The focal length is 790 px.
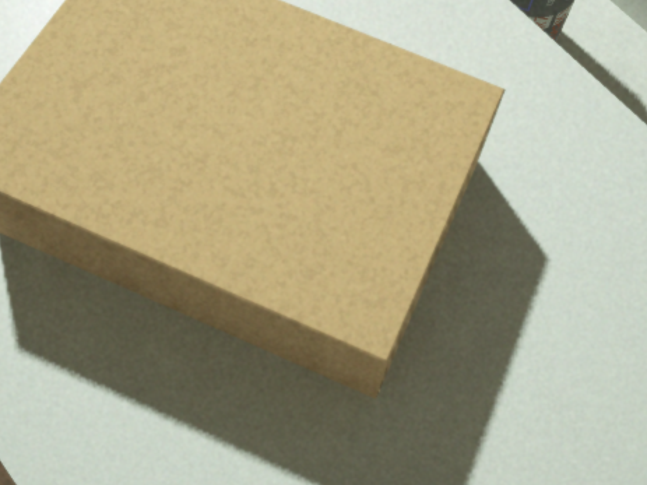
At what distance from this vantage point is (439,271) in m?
0.347

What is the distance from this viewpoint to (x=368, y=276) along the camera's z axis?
281mm

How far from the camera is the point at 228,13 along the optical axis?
32.6cm

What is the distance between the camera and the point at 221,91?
31.1cm

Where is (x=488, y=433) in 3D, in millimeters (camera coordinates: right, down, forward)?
(68, 79, 320)

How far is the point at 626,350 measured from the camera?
33.3 centimetres

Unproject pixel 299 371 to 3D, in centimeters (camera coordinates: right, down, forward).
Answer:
(-1.0, 5.3, 33.0)

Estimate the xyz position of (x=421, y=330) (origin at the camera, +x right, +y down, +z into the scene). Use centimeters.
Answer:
(4.2, 3.8, 33.7)

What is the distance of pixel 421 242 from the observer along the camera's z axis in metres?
0.287

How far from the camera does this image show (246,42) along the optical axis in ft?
1.051

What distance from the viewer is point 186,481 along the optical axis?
1.027ft

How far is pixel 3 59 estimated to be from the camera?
38.9cm
